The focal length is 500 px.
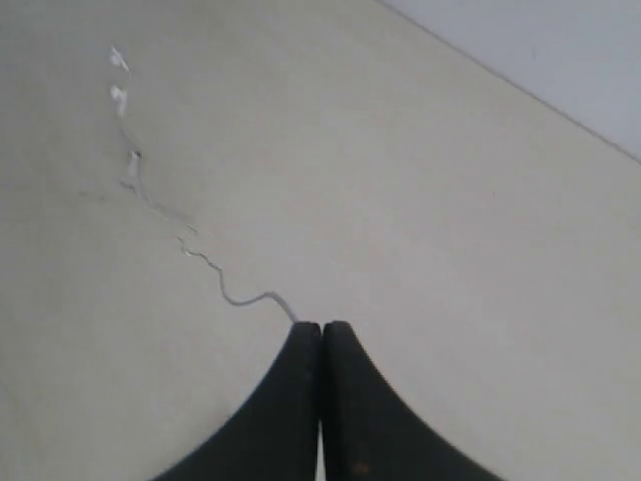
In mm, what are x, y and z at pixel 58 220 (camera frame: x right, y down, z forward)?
(-271, -21, 518)

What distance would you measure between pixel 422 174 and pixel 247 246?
16.6 centimetres

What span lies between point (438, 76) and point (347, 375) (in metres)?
0.425

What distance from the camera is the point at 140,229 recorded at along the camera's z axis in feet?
1.589

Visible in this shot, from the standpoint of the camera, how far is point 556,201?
0.384 m

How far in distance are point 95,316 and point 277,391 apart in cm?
42.3

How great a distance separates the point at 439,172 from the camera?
422 mm

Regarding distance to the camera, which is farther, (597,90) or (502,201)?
(502,201)

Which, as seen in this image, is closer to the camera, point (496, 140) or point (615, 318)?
point (615, 318)

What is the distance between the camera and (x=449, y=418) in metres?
0.344

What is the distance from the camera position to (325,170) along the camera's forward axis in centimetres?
45.4

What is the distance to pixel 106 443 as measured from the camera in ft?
1.325

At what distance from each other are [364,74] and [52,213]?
354mm

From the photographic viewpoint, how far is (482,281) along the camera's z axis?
1.229ft

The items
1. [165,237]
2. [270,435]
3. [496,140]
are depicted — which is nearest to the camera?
[270,435]

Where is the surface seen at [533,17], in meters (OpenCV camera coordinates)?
(0.150, -0.157, 0.348)

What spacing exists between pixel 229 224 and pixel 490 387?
257mm

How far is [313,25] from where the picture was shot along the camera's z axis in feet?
1.753

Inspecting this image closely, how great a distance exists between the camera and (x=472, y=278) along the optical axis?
0.378m

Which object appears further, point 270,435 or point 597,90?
point 597,90

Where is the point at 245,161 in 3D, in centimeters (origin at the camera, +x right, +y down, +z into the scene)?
(-7.4, -7.7, 48.4)

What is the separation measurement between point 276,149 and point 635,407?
13.65 inches

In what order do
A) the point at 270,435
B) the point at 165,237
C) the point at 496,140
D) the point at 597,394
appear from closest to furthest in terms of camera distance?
the point at 270,435 → the point at 597,394 → the point at 496,140 → the point at 165,237
